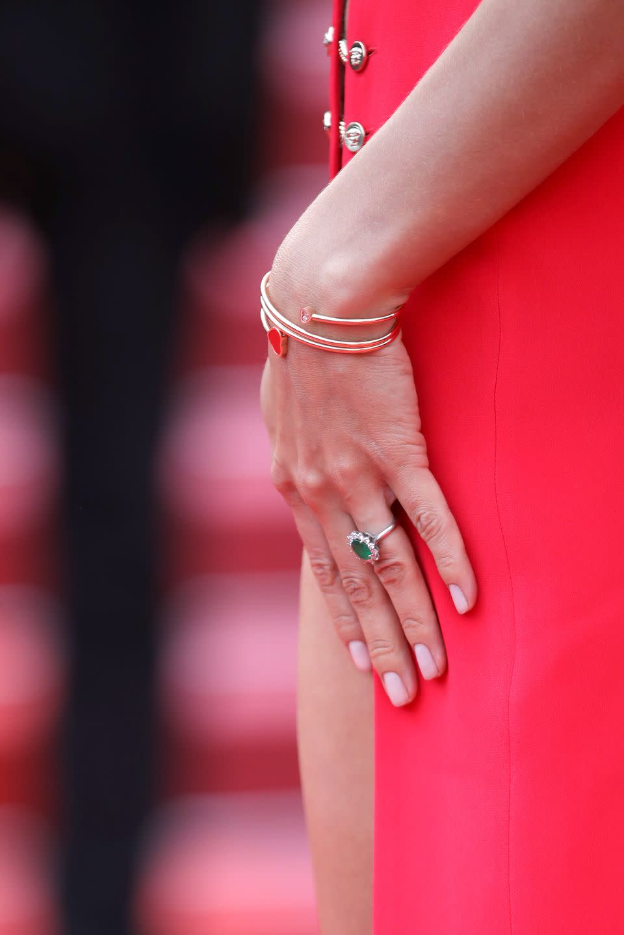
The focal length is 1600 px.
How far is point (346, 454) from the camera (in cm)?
70.2
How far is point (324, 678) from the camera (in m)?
0.820
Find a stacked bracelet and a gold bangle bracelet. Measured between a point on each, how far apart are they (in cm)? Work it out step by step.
Stacked bracelet: at (305, 337), depth ≈ 68.5 cm
Gold bangle bracelet: at (307, 339), depth ≈ 68.4 cm
Gap in the image plane ≈ 0.1 cm
Depth gap = 68.5 - 68.4 = 0.1 cm
Distance = √(gap in the image plane² + depth gap²) = √(0.1² + 0.1²) = 0.1 cm
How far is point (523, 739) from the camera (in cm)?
66.2
